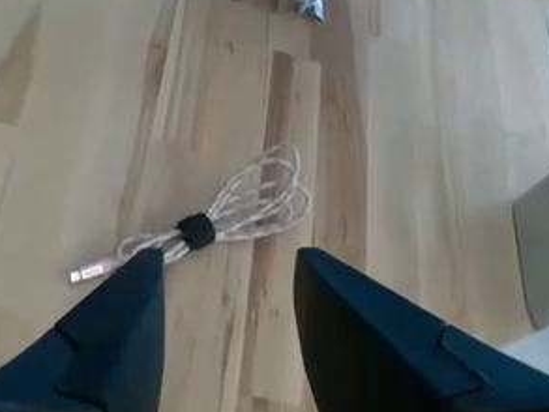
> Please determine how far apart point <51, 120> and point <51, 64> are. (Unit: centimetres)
About 4.9 centimetres apart.
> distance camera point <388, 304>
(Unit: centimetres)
Roughly 8.5 centimetres from the viewpoint.
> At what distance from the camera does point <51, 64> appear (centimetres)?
Somewhere near 43.3 centimetres.
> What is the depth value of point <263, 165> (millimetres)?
Roughly 470 millimetres.
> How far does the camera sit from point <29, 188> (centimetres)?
Looks like 39.2 centimetres.
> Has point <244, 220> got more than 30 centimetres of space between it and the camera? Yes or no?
yes
